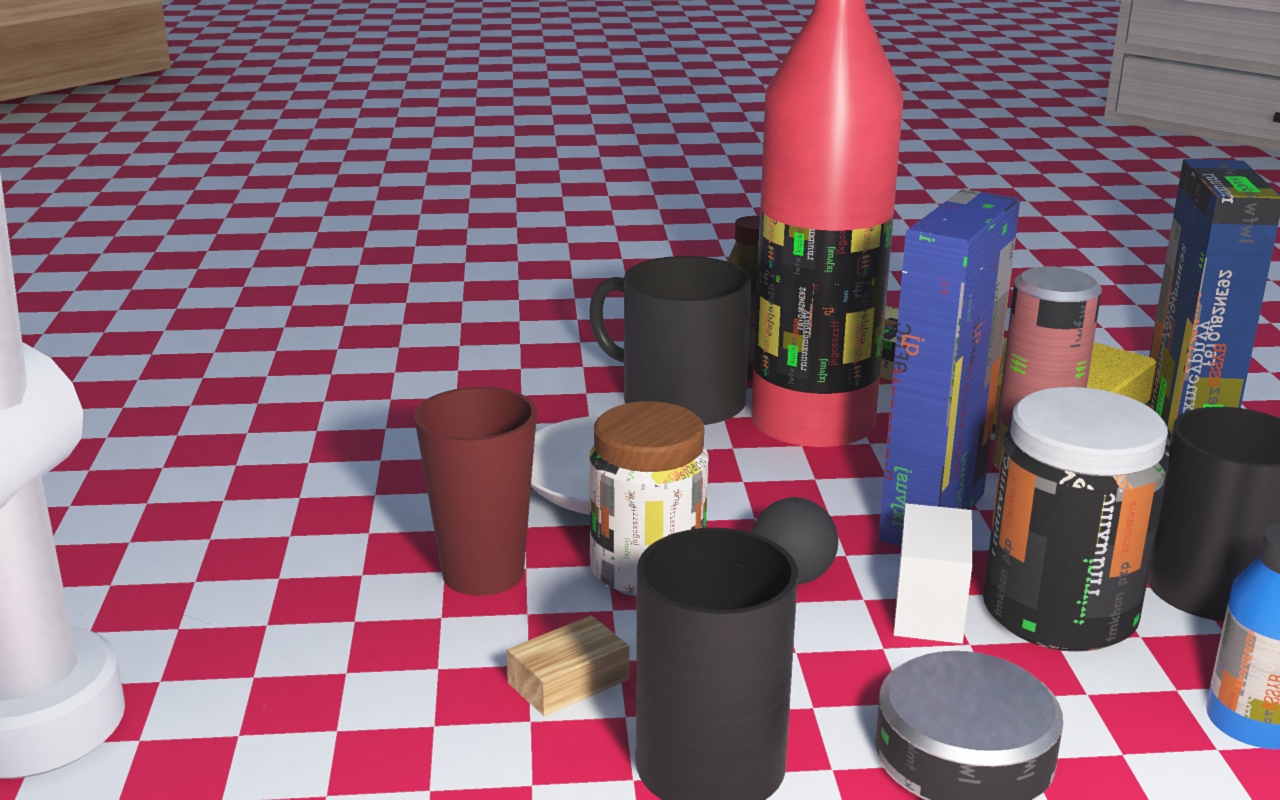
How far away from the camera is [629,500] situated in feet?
2.595

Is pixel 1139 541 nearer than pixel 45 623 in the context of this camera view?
No

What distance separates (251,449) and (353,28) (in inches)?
56.15

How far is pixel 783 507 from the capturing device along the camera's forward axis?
81.9 centimetres

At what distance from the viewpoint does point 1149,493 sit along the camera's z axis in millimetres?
738

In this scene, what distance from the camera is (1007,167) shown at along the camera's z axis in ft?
5.240

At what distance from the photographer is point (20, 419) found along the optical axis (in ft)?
2.069

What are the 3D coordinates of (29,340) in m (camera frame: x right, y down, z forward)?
(-0.482, -0.047, 1.148)

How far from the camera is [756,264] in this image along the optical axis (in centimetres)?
105.2

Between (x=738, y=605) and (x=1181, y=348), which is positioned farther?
(x=1181, y=348)

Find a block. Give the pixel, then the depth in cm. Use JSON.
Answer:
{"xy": [568, 665], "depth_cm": 72.8}

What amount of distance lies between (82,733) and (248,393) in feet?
1.347

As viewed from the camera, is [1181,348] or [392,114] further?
[392,114]

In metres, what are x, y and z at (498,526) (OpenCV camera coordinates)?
(-0.078, 0.070, 0.802)

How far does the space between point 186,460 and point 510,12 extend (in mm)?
1571

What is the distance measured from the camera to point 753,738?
64.9 cm

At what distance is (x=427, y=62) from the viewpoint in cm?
204.8

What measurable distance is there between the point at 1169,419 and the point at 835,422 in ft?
0.767
